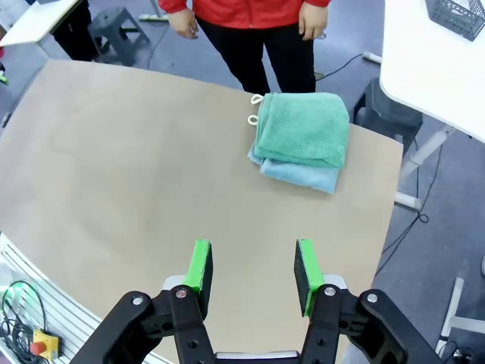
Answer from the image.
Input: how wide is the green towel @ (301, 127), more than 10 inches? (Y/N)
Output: N
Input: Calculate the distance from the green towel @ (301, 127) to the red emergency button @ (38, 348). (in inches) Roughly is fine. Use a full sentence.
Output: The vector from the green towel @ (301, 127) to the red emergency button @ (38, 348) has a length of 35 inches.
